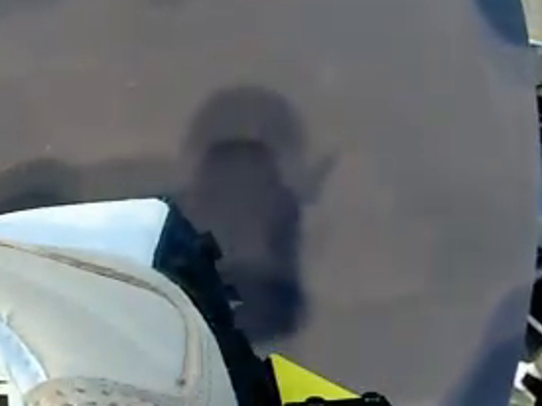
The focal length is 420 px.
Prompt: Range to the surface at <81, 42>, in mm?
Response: About 345mm

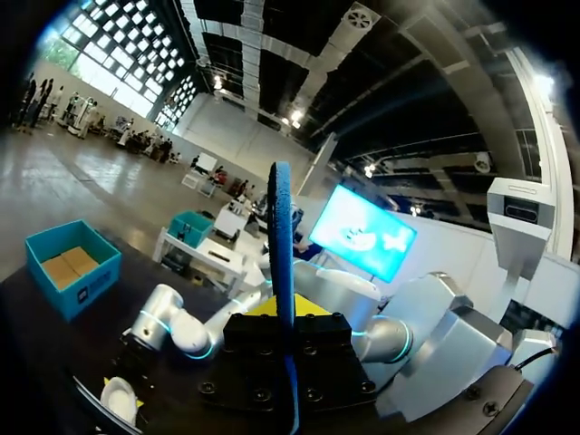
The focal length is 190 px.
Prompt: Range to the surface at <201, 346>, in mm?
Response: About 368mm

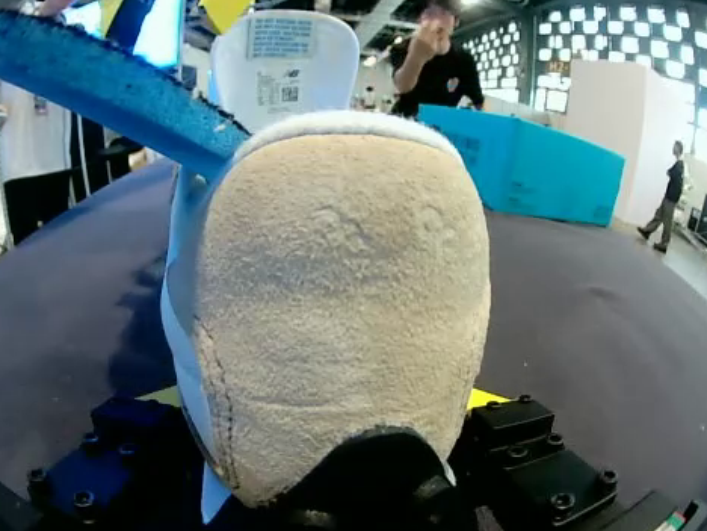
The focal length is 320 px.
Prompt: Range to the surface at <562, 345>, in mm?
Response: About 179mm

